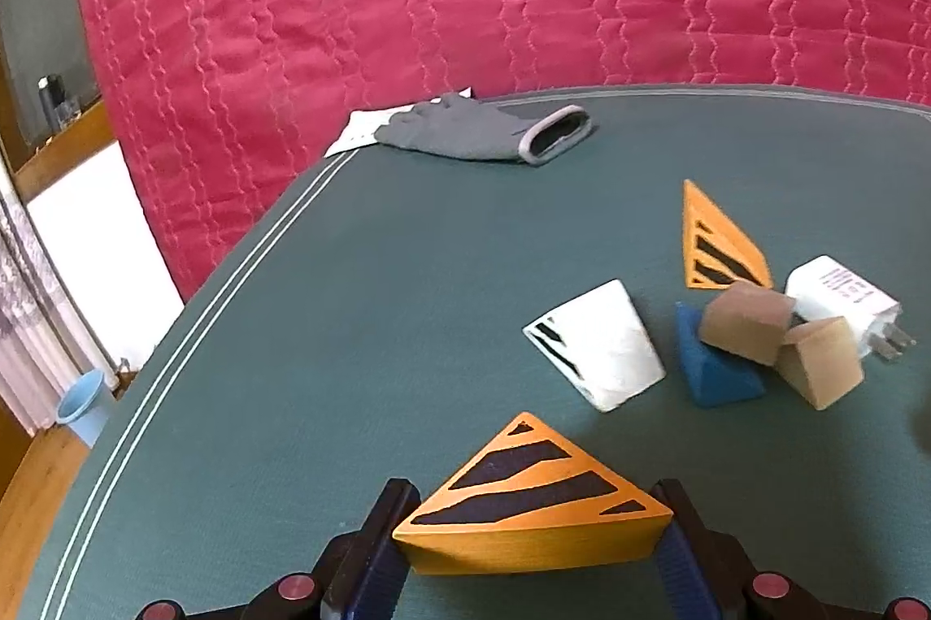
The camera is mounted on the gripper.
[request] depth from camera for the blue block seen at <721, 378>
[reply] Along the camera's viewing axis, the blue block seen at <721, 378> is 16.0 cm out.
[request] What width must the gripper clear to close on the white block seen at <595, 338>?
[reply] The white block seen at <595, 338> is approximately 3.5 cm in width.
